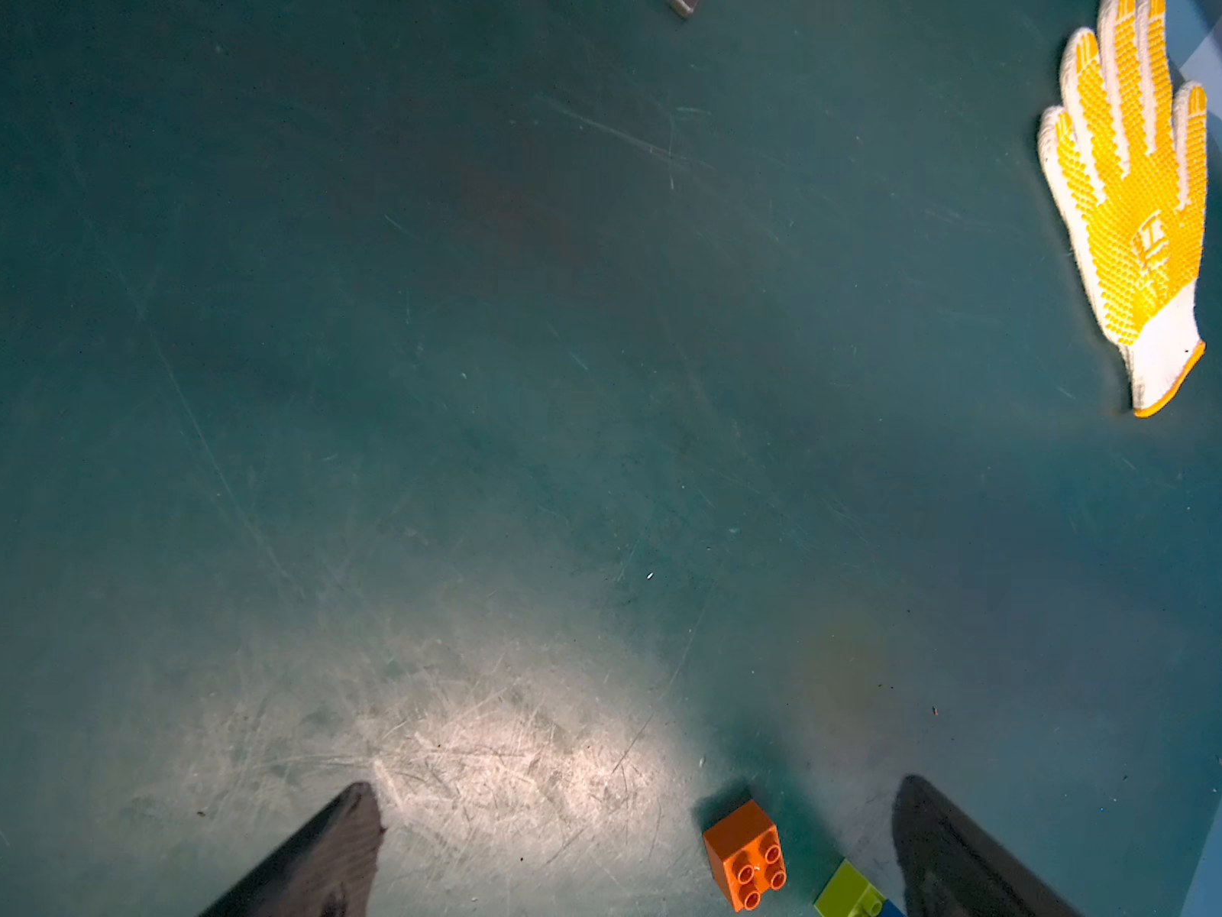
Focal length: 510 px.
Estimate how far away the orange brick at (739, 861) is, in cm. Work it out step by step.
Real span: about 3.5 cm
Endpoints: (715, 877), (778, 838)
Span in pixels = sqrt((778 - 715)^2 + (877 - 838)^2) = 74 px
Distance = focal length * real span / span in pixels = 510 * 3.5 / 74 = 24.1 cm
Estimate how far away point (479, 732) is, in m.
0.202
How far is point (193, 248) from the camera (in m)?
0.147
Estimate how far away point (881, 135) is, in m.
0.236
